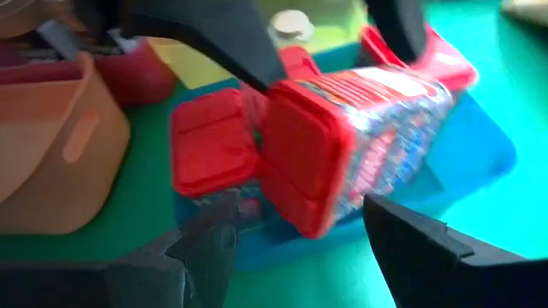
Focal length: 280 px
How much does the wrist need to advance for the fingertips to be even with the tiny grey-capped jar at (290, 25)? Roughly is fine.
16 centimetres.

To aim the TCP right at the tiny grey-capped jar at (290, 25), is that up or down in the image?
Head up to aim at the tiny grey-capped jar at (290, 25).

